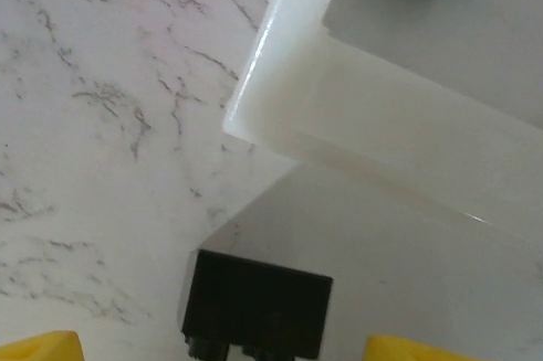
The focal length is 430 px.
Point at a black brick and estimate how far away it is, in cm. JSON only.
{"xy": [256, 311], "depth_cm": 10.6}
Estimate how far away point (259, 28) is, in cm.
13.5
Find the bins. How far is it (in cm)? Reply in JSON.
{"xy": [364, 113], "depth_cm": 9.4}
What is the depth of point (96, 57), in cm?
12.8
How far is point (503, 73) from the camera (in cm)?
14.3
